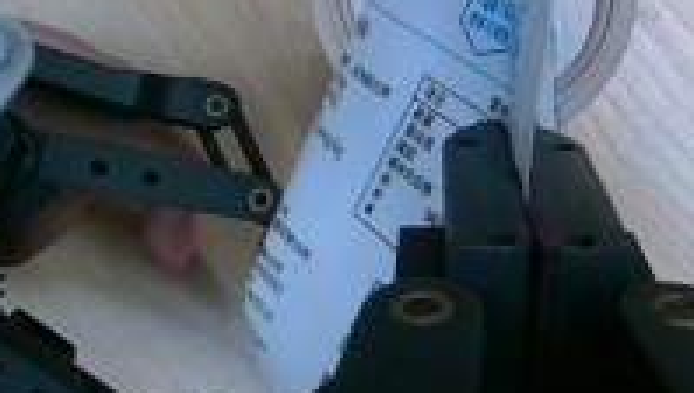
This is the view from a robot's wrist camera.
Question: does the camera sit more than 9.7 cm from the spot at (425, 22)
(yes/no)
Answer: Yes.

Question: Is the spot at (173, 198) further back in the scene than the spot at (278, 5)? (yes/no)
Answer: No.

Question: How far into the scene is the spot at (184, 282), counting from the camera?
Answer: I'd say 27.6 cm.

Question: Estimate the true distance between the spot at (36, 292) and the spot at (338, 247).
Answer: ~16.9 cm

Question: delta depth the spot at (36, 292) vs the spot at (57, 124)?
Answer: Around 11.4 cm deeper.

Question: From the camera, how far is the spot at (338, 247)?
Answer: It's about 14.8 cm away.

